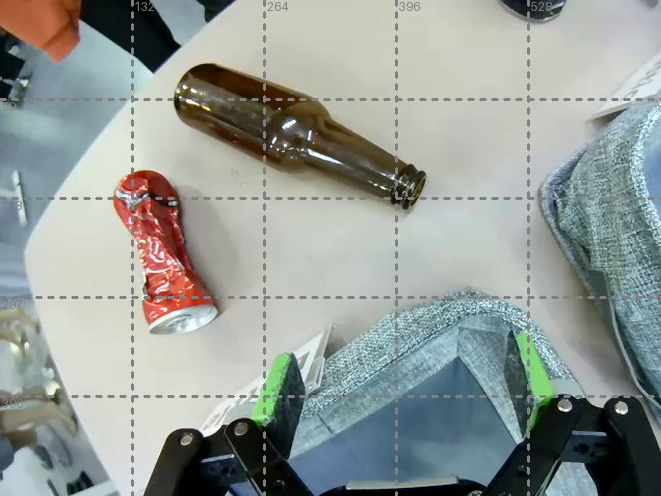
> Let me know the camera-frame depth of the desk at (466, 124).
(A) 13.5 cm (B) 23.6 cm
B
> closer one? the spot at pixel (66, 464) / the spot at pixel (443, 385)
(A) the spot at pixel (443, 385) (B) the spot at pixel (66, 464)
A
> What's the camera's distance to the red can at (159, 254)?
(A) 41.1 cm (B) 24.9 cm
B
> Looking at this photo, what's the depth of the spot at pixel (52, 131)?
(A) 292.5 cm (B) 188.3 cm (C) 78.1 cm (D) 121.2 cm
B
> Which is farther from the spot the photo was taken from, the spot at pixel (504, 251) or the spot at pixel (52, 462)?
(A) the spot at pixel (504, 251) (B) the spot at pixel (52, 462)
B
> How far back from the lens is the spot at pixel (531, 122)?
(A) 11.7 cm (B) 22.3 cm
B
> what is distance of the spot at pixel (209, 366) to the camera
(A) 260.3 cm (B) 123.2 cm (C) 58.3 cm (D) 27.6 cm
D
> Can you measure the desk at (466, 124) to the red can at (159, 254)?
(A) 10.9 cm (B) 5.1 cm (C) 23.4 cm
C
